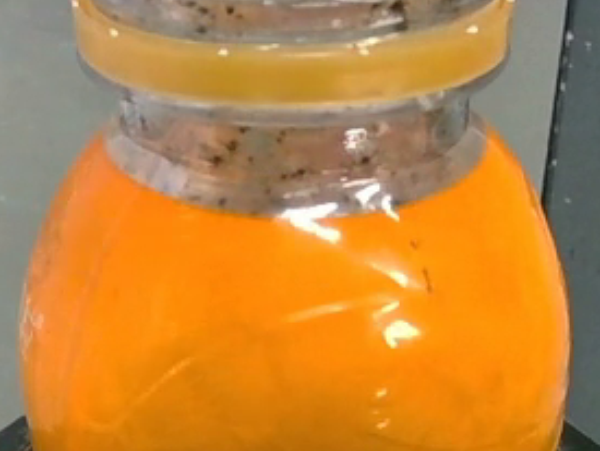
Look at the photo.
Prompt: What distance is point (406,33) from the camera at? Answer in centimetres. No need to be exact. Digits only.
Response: 7

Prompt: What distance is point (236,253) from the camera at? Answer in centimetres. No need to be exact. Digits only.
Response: 7

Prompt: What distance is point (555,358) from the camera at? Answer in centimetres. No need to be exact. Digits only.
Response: 9

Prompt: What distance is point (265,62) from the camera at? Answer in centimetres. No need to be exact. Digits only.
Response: 6

